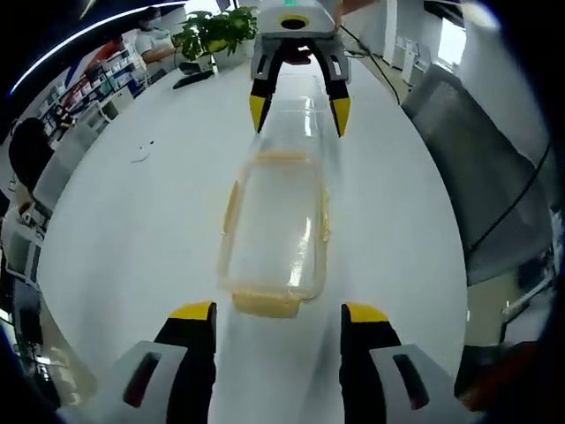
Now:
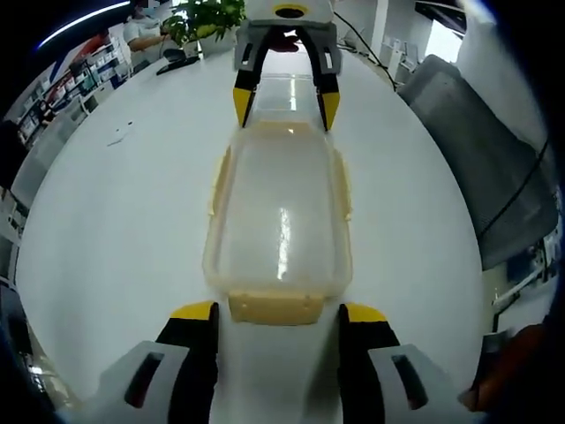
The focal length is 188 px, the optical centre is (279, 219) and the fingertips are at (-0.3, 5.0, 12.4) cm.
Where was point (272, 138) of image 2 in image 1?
[275, 169]
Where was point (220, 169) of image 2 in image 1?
[229, 200]
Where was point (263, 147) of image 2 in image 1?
[267, 179]
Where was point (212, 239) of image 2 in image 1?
[223, 252]
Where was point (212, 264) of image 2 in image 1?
[222, 270]
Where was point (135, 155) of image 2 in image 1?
[159, 172]
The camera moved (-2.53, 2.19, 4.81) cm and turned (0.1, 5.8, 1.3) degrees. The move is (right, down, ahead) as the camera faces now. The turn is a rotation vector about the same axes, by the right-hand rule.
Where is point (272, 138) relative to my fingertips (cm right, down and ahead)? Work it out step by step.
Match in image 1: (275, 169)
Lens distortion: too large to triangulate
Depth ≈ 20.0 cm
Right of the camera ≈ -0.8 cm
Down from the camera ≈ -9.3 cm
From the fingertips = (right, down, depth) - fingertips = (-0.8, -9.3, 20.0) - (-0.3, 5.0, 12.4) = (-0.5, -14.3, 7.6) cm
Between the fingers? no
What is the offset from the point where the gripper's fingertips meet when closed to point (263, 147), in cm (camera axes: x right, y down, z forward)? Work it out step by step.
Match in image 1: (267, 179)
Lens distortion: too large to triangulate
Depth ≈ 19.3 cm
Right of the camera ≈ -1.7 cm
Down from the camera ≈ -7.8 cm
From the fingertips = (right, down, depth) - fingertips = (-1.7, -7.8, 19.3) - (-0.3, 5.0, 12.4) = (-1.4, -12.8, 6.9) cm
Between the fingers? no
